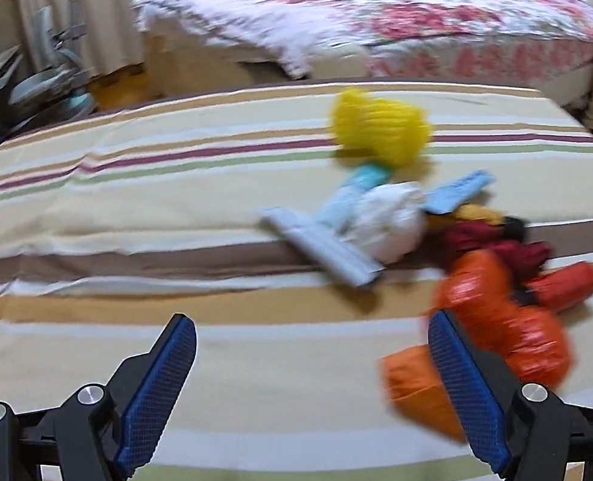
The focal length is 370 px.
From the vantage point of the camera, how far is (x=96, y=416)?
0.065 meters

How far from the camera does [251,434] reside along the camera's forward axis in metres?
0.147

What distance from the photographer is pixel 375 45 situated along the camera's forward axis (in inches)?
22.38

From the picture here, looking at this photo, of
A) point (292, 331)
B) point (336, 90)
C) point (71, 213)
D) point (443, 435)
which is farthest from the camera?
point (336, 90)

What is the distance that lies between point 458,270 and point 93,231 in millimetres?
243

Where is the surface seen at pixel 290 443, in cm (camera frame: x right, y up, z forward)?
(-0.3, -8.8, 14.4)

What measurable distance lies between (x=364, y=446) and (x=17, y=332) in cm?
21.7

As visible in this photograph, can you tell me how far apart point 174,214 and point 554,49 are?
49.60 inches

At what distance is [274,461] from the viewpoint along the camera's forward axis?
13.8 centimetres

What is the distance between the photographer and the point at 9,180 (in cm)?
32.3

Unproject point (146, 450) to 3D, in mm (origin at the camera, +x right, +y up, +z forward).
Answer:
(-35, -48, 70)

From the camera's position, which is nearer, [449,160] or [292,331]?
[292,331]

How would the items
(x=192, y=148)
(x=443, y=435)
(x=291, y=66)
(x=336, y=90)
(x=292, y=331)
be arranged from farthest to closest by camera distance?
1. (x=291, y=66)
2. (x=336, y=90)
3. (x=192, y=148)
4. (x=292, y=331)
5. (x=443, y=435)

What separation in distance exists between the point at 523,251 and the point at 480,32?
75.9cm

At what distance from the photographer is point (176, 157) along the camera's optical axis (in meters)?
0.309

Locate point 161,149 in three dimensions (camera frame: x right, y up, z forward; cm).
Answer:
(-12.6, 8.4, 32.2)

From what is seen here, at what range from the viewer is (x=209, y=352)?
0.178 metres

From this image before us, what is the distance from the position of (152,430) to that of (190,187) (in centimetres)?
22.3

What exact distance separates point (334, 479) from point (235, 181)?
0.703 ft

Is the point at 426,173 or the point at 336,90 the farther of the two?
the point at 336,90

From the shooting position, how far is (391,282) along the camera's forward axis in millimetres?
200

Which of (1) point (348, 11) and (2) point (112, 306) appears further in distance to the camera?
(1) point (348, 11)

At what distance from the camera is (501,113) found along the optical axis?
0.332 metres
